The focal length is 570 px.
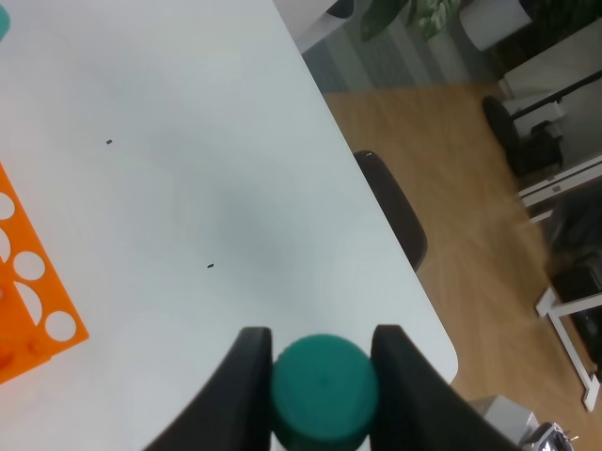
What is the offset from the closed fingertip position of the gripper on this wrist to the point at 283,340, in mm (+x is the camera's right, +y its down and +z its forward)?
(-22, 62, 344)

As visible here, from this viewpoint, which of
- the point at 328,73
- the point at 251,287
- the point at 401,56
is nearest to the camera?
the point at 251,287

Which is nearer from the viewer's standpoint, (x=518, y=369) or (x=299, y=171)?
(x=299, y=171)

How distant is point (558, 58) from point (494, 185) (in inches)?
55.77

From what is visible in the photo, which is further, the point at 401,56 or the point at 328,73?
the point at 401,56

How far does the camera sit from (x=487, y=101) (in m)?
3.809

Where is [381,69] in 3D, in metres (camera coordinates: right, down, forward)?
(0.369, -0.785, 2.811)

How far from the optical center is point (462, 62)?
12.011 ft

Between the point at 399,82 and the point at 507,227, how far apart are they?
1.012 m

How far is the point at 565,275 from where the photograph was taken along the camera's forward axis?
354.1 cm

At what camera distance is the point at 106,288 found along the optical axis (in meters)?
0.379

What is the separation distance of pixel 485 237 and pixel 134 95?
2.672 m

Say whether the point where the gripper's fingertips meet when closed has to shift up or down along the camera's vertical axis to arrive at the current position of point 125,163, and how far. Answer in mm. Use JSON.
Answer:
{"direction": "up", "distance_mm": 79}

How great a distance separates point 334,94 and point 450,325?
1074mm

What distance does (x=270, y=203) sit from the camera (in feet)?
1.718

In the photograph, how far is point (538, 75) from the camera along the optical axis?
4.138 meters

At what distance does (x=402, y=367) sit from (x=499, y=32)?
4532 millimetres

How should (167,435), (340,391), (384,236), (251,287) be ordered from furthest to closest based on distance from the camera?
(384,236) → (251,287) → (340,391) → (167,435)

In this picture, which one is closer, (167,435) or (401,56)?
(167,435)

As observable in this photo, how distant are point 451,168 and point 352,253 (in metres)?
2.481

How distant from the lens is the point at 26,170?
1.226ft

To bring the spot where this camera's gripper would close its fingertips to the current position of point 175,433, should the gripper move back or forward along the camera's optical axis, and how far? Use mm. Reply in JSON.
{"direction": "back", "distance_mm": 42}

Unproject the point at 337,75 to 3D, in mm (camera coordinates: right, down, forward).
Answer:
(135, -668, 2491)

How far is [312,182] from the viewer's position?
22.81 inches

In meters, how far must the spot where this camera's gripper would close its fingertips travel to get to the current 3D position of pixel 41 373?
0.266

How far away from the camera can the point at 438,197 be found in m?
2.722

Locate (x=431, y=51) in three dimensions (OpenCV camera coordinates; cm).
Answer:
(73.2, -104.1, 336.2)
